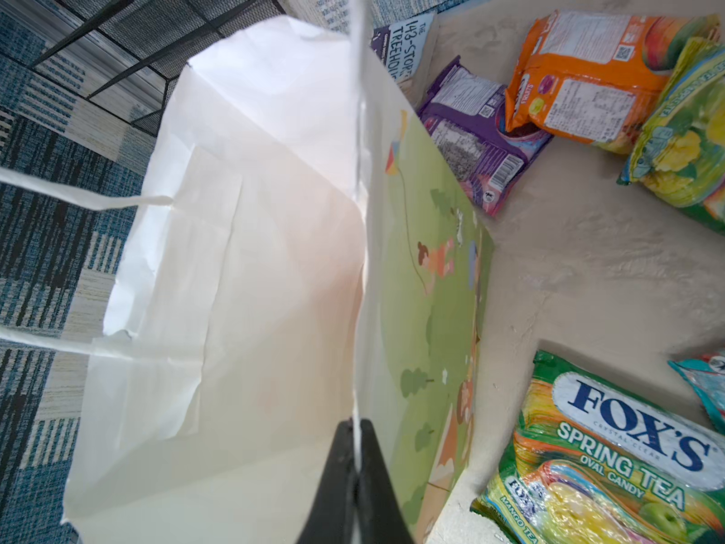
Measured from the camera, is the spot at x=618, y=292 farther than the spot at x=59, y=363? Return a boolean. False
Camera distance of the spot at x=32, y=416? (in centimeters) Approx. 50.6 cm.
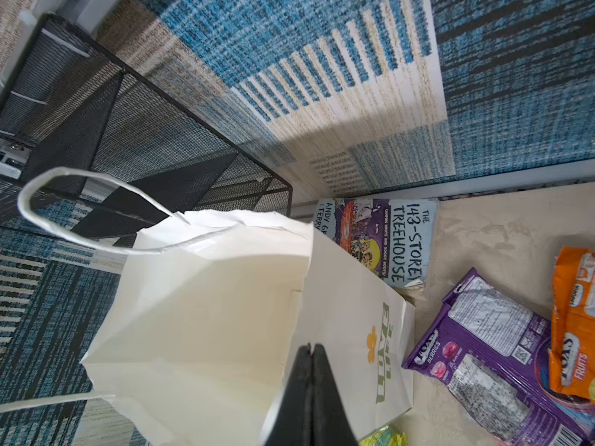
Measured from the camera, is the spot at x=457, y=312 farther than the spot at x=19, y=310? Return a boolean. False
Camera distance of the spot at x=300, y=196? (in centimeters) Approx. 49.5 cm.
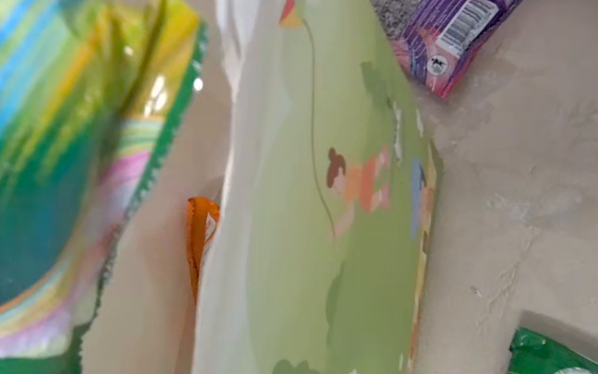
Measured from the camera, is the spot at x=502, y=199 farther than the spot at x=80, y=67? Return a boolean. True
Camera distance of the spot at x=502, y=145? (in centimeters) Approx. 33.2 cm.
